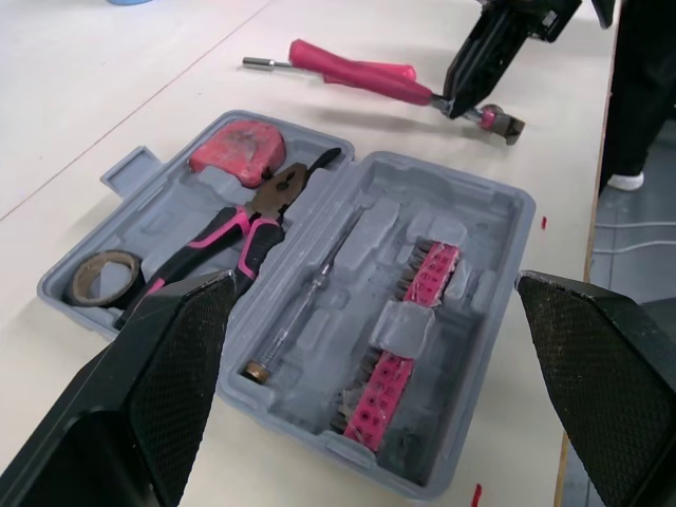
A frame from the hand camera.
Query: From the camera, how far is the open tool case @ (496,211) in centimetres? Use a full sentence.
Result: From the viewpoint of this photo, the open tool case @ (496,211) is 27.4 cm away.
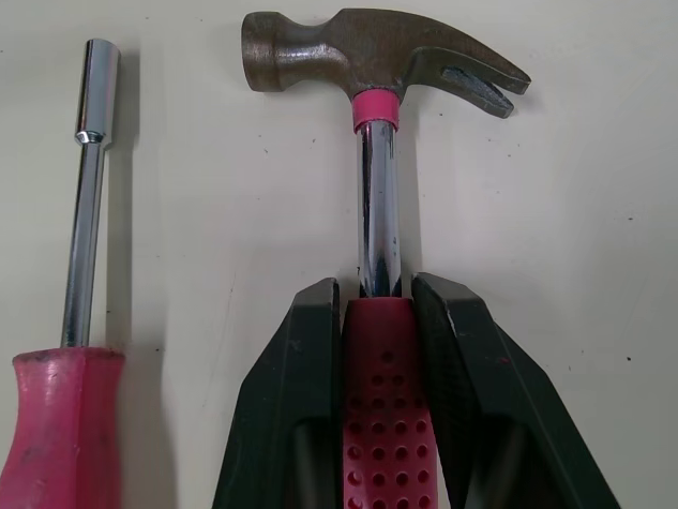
Query: From the camera, how far is the hammer @ (383,61) in centimetres? Use a full sentence.
Result: From the viewpoint of this photo, the hammer @ (383,61) is 9.8 cm away.
